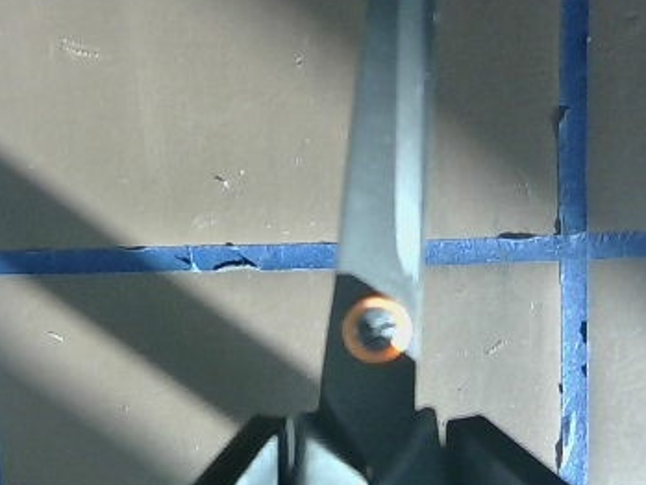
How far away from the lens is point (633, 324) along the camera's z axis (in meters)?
0.33

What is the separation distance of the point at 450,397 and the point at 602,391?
0.06 meters

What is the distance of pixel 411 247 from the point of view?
0.455ft

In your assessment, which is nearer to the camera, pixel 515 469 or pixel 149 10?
pixel 515 469

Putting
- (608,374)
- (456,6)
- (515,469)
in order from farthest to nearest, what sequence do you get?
(608,374) → (456,6) → (515,469)

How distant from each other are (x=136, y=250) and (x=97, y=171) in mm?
34

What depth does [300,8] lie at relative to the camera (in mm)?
313

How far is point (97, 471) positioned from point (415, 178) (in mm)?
256

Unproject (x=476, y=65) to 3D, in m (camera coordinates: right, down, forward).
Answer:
(0.055, -0.064, 0.313)

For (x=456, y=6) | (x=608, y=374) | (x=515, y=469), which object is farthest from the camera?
(x=608, y=374)

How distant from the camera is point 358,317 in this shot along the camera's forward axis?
0.14 metres

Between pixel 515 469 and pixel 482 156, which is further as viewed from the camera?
pixel 482 156

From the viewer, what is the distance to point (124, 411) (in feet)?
1.13

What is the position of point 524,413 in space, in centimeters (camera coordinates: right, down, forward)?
(7.8, 6.6, 33.5)

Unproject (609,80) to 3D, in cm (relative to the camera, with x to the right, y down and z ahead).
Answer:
(10.3, -5.8, 31.2)

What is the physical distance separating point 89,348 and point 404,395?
23.0 cm

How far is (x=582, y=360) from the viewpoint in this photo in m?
0.33

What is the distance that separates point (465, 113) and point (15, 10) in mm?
170

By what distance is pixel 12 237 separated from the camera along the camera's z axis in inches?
13.14

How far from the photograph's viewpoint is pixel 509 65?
31.3cm

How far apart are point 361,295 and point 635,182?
0.21m

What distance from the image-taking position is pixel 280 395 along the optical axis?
0.34m
